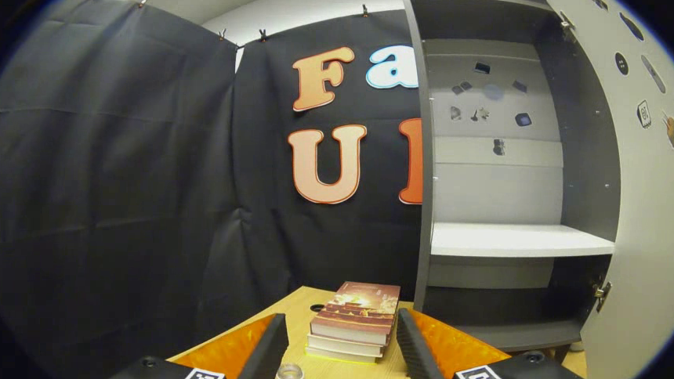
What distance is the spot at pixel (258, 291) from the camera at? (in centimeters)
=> 100.3 cm
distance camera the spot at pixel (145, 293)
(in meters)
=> 0.584 m
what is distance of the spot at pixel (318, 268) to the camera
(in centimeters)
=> 96.7 cm
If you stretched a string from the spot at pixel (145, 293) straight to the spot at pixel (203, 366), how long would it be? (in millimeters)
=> 838 mm
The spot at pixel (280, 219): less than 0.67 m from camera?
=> no
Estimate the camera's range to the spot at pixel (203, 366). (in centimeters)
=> 6.8 cm
